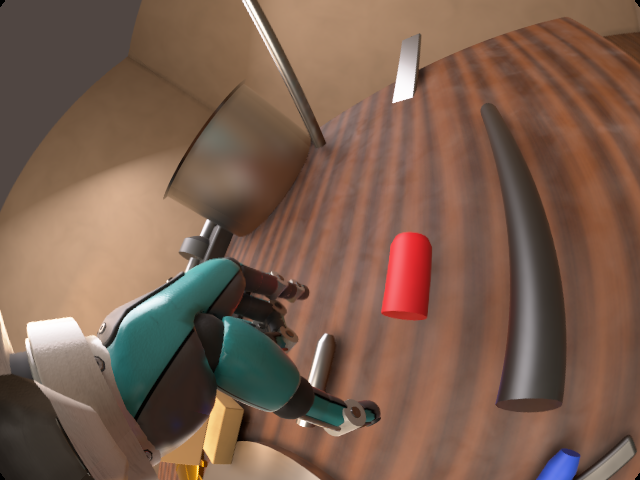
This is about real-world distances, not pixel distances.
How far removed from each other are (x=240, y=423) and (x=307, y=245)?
10.95 inches

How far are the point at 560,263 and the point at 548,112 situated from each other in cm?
16.9

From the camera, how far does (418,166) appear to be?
0.847ft

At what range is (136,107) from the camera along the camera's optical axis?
1633 millimetres

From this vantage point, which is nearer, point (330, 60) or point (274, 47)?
point (274, 47)

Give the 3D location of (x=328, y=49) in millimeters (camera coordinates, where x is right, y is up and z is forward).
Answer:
(67, 1508, 1467)

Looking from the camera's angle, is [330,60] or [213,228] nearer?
[213,228]

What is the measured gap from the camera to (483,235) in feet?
0.548

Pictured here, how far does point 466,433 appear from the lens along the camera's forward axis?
0.103 meters

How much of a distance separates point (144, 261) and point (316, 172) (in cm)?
192.0

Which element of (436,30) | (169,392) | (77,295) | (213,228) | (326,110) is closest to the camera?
(169,392)

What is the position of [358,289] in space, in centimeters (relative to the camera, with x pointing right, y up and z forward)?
(4.0, -5.2, 24.4)

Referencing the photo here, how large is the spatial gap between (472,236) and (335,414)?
0.179 metres

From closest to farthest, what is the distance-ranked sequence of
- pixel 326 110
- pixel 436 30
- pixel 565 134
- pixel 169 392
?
pixel 169 392
pixel 565 134
pixel 436 30
pixel 326 110

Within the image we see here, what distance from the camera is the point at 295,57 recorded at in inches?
62.23

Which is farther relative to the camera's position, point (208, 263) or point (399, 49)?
point (399, 49)

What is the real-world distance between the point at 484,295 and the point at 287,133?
47.7cm

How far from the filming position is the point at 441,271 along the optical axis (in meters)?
0.184

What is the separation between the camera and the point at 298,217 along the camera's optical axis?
0.414 m

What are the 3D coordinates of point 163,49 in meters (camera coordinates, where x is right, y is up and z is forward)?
(-1.586, 1.930, 1.487)

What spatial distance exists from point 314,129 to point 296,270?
28.3 centimetres

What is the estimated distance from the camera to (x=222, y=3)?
1.115 metres

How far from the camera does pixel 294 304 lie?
0.310 meters
